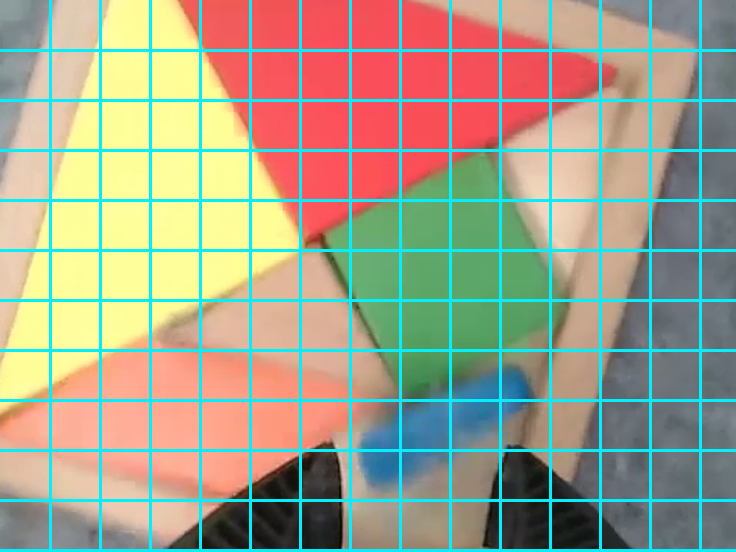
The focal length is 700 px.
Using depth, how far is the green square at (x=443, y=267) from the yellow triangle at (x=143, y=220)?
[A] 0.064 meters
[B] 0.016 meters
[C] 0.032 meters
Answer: A
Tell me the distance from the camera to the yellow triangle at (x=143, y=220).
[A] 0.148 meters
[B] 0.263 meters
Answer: A
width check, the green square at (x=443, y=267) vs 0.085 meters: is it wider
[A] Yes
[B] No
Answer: B
